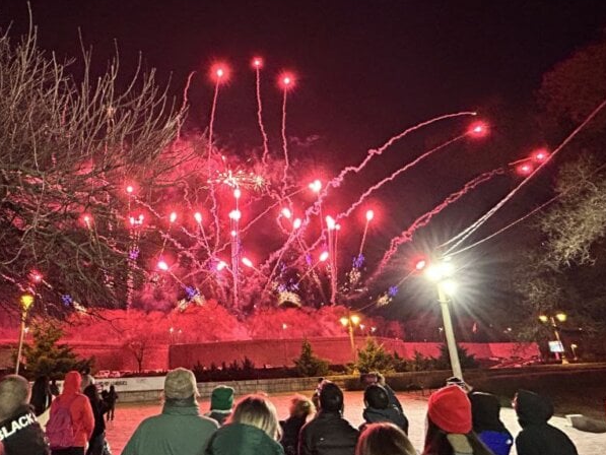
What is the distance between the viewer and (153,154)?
8680 millimetres

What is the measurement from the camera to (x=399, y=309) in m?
66.8

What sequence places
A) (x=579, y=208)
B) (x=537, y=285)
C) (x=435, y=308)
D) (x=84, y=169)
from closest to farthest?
1. (x=84, y=169)
2. (x=579, y=208)
3. (x=537, y=285)
4. (x=435, y=308)

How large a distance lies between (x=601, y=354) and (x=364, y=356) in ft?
162

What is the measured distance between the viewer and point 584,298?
33.1m

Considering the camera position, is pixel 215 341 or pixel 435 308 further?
pixel 435 308

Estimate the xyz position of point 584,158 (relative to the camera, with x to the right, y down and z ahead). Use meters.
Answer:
(13.45, -3.41, 25.81)

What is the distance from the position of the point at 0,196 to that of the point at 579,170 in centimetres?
2546

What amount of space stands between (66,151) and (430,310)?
214 feet

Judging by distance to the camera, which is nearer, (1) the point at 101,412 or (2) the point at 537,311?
(1) the point at 101,412

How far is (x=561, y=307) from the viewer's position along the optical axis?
33.8 m

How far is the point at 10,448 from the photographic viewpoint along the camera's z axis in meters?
3.43

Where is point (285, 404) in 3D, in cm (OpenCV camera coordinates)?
(-83, 712, 1954)

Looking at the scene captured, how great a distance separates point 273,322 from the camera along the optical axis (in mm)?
44506

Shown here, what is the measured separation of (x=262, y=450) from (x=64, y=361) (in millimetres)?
21590

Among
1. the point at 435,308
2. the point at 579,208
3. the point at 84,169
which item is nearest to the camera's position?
the point at 84,169

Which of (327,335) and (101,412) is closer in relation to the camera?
(101,412)

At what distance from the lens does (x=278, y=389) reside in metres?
26.3

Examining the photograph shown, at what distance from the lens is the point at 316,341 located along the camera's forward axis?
3801 cm

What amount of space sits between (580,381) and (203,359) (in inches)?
951

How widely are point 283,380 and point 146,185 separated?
65.7ft

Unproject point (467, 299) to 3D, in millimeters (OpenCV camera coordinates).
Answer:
(21012, 9352, 67663)

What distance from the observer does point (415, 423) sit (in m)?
14.6
